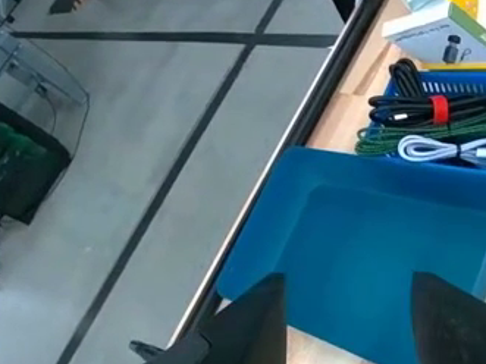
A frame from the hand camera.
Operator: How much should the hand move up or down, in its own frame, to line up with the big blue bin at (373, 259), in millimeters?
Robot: 164 down
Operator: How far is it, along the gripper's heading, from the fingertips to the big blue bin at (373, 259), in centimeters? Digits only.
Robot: 36.2
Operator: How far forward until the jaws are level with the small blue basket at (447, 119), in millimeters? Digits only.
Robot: 384
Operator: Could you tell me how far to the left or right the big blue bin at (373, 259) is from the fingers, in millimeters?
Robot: 56 to the right
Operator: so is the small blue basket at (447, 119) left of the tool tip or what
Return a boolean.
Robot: false
